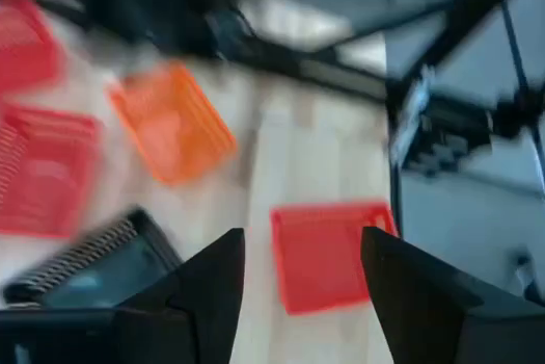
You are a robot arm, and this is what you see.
Splitting the photo down the middle, which half would be safe to throw away if the orange basket located at 170,119 is needed, right or left?
Right.
If someone blew on the orange basket located at 170,119 from the side facing away from the middle of the photo, which way would it drift in the image, right or left?
Right.
